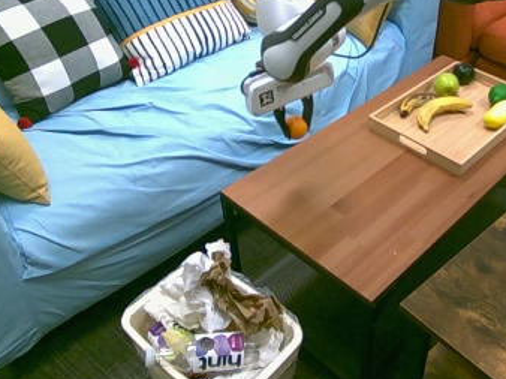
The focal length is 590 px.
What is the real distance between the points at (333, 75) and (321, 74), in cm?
3.0
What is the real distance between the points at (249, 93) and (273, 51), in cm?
18.5
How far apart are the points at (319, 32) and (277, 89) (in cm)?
27.2
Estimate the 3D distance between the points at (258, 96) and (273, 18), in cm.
17.1
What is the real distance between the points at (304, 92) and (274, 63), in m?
0.23
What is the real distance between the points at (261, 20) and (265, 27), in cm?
1.6
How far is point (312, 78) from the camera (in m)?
1.25
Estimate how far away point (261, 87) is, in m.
1.19
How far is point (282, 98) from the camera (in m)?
1.23
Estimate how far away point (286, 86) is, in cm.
122.6
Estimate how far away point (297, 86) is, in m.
1.24
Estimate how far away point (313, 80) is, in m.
1.25
